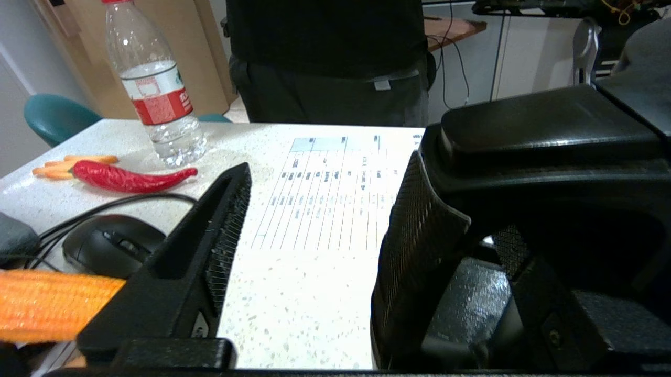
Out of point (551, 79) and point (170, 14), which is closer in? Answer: Point (551, 79).
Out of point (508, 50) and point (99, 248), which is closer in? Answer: Point (99, 248).
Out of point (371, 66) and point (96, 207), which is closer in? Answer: Point (96, 207).
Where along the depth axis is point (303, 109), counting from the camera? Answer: 58.5cm.
